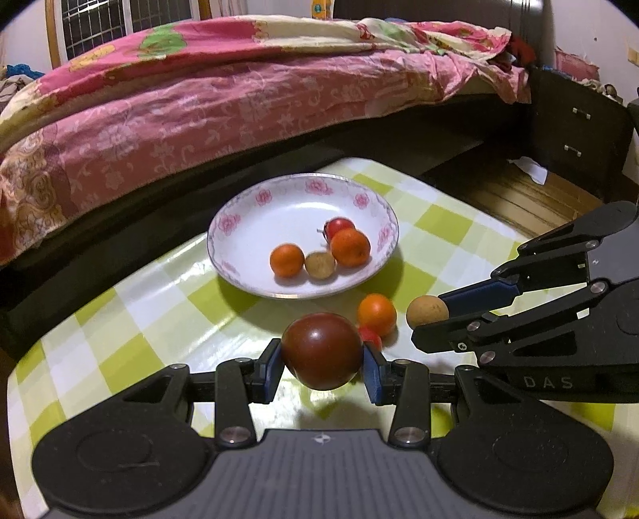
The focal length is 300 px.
Prompt: Check which of point [211, 163] and point [395, 333] is farther from the camera.
Response: The more distant is point [211, 163].

Prompt: Which is closest to the camera between point [469, 331] and point [503, 340]?
Response: Going with point [503, 340].

Prompt: What depth does the camera see point [316, 379] at?
Response: Roughly 0.128 m from the viewpoint.

Prompt: I want to know how far point [82, 254] is from the camera.
Response: Close to 0.230 m.

